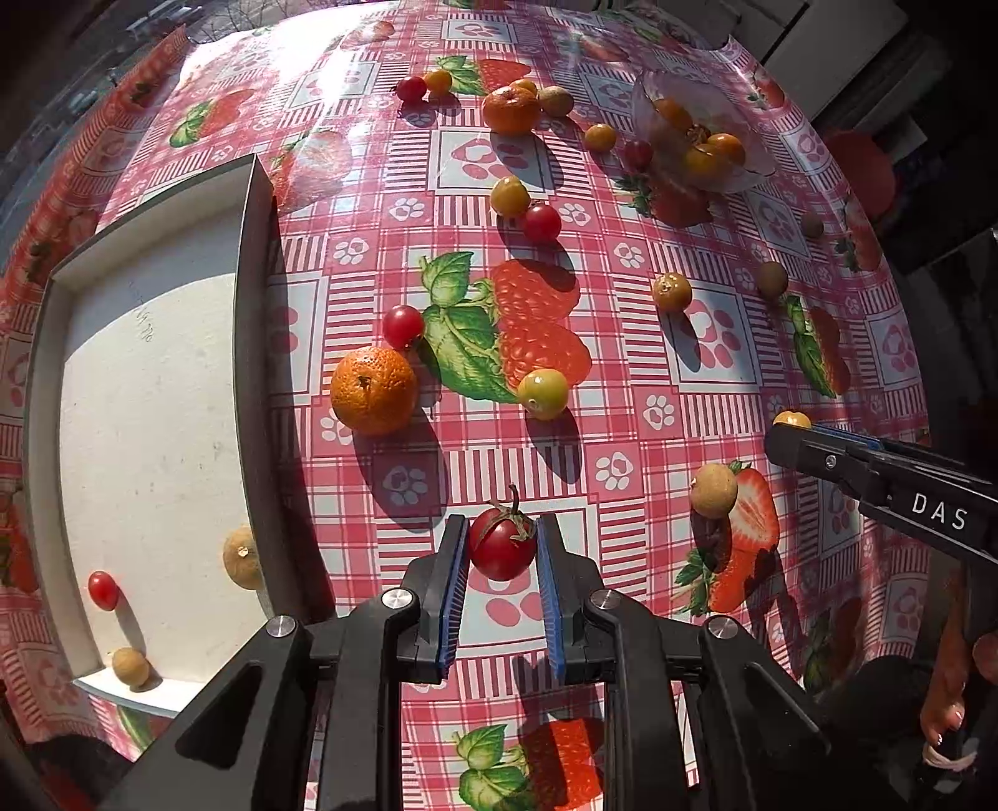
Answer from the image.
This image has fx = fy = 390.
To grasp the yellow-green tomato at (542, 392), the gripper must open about 2.1 centimetres.
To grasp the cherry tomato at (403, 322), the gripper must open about 1.9 centimetres.
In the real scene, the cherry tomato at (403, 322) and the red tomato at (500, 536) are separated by 10.1 centimetres, point to point.
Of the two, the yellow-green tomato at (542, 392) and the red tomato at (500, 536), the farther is the yellow-green tomato.
